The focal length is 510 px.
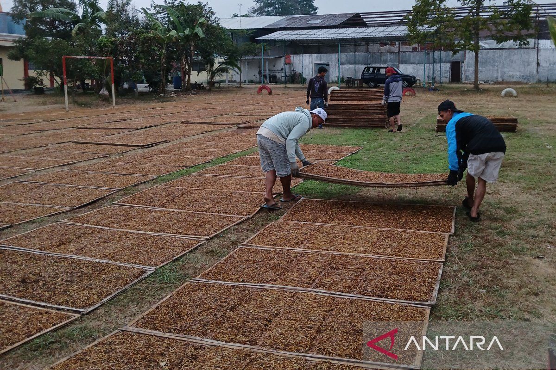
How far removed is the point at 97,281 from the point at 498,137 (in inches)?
178

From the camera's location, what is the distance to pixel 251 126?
1425 cm

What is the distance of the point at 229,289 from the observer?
14.2ft

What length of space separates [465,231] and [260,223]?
93.7 inches

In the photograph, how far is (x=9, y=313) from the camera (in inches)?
158

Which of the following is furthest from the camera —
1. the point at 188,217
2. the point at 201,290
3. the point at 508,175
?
the point at 508,175

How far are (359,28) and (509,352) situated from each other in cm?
3331

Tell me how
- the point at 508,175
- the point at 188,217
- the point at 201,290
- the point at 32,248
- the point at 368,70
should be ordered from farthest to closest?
the point at 368,70 > the point at 508,175 > the point at 188,217 > the point at 32,248 > the point at 201,290

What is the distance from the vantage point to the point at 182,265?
4938 millimetres

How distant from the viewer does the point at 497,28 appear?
24.7m

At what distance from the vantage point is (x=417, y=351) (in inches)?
132

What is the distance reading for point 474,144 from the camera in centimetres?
580

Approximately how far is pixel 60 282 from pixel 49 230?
5.12ft

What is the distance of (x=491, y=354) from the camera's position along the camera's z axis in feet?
11.1

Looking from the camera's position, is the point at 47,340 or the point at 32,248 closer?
the point at 47,340

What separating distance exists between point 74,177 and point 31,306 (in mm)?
4748

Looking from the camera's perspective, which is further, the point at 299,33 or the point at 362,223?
the point at 299,33

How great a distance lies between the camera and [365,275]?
4.54 m

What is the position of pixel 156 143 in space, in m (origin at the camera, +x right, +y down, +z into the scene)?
(-2.80, -0.97, 11.76)

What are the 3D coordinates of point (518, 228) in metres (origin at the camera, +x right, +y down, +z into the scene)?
(2.74, 0.49, 5.80)

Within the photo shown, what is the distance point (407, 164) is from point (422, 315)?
5.60 m

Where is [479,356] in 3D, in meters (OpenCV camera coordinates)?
(1.33, 1.13, 3.37)

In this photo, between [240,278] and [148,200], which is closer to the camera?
[240,278]
